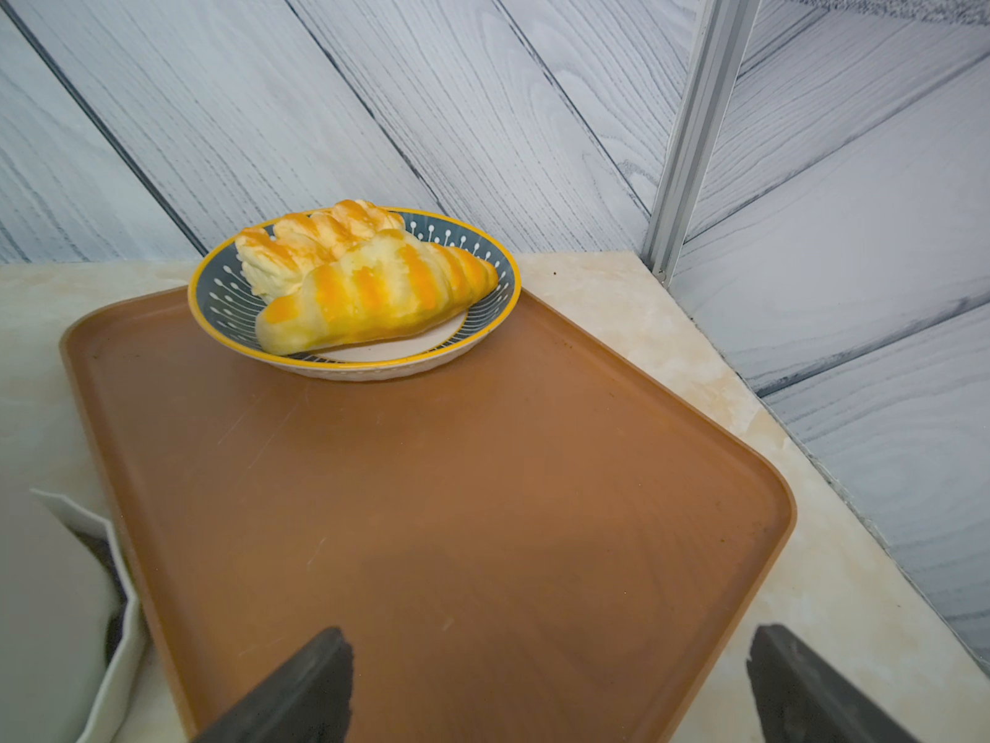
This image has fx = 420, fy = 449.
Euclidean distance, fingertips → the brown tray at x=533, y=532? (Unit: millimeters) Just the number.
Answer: 112
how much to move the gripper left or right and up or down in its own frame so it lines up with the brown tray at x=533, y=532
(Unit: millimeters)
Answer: left by 12; down by 61
